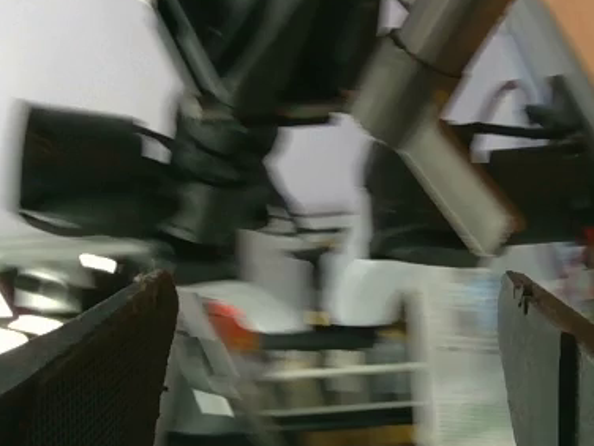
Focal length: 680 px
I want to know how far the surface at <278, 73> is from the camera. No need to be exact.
Approximately 27 centimetres.
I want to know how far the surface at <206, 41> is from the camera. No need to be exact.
Approximately 29 centimetres.
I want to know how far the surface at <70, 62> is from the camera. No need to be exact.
Approximately 73 centimetres.
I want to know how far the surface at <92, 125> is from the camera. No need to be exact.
Approximately 36 centimetres.
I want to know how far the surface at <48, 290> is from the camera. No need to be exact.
Approximately 89 centimetres.
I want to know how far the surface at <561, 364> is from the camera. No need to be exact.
Approximately 10 centimetres.
